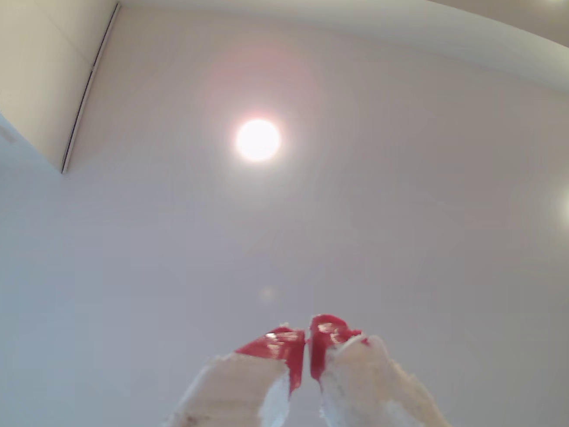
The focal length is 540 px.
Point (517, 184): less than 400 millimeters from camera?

no

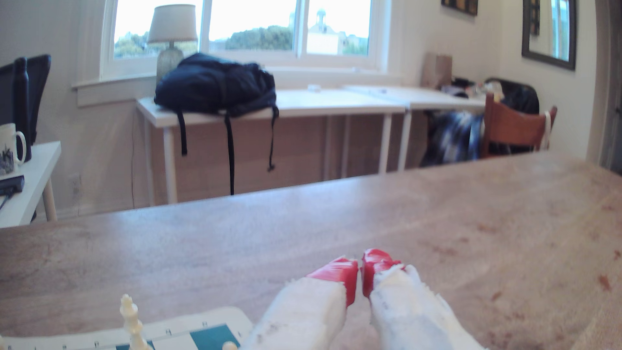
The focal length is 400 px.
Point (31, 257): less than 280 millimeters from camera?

no

